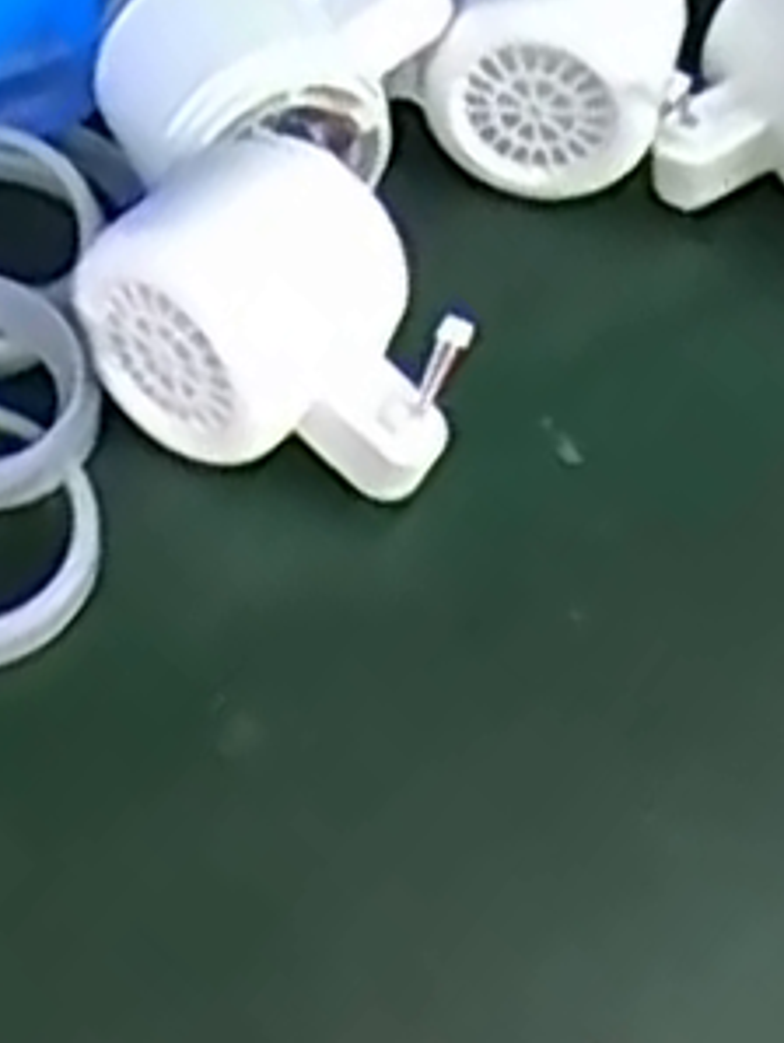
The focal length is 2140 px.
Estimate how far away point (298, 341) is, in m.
0.436
